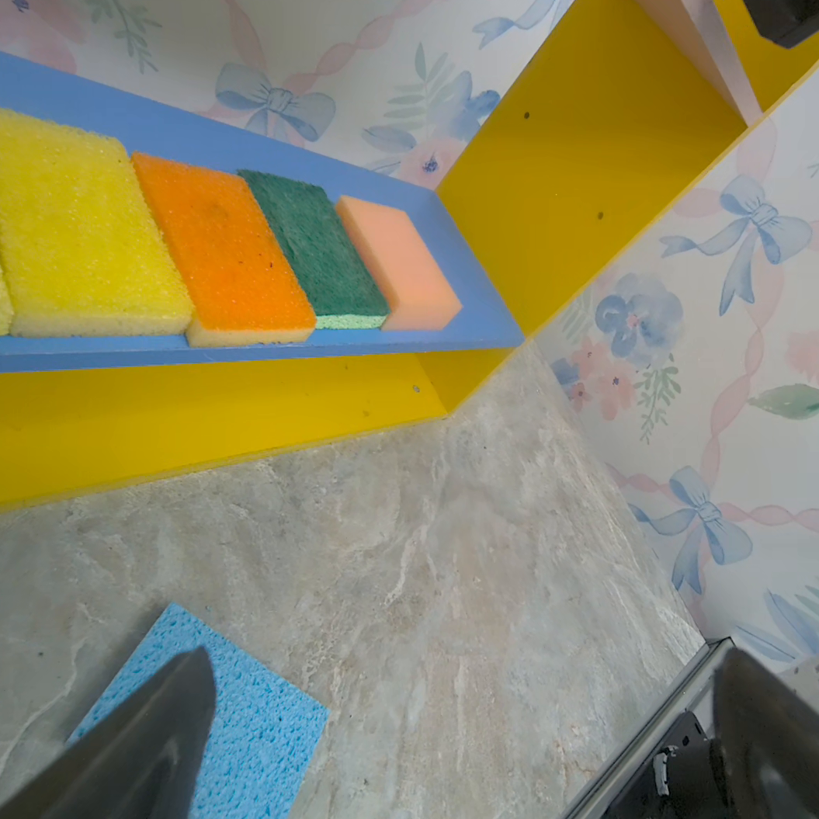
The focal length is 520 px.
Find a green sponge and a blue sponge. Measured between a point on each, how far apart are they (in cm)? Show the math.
Green sponge: pixel (347, 300), depth: about 34.3 cm
Blue sponge: pixel (269, 718), depth: about 31.7 cm
Offset in the image plane: about 24.4 cm
Depth offset = 34.3 - 31.7 = 2.6 cm
Distance = sqrt(offset in the image plane^2 + depth offset^2) = sqrt(24.4^2 + 2.6^2) = 24.5 cm
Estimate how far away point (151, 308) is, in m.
0.245
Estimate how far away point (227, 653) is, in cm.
32.0
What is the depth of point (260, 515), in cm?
40.0
